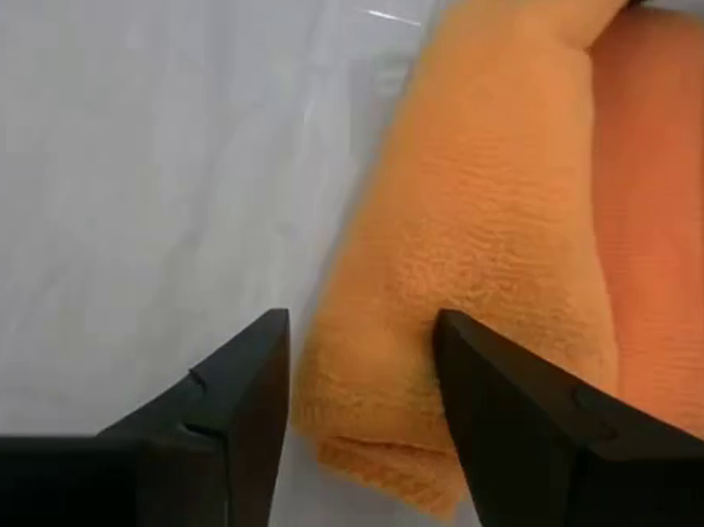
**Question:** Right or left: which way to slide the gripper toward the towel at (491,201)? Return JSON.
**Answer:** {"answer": "right"}

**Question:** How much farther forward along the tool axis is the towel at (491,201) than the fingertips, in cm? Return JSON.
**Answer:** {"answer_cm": 2.4}

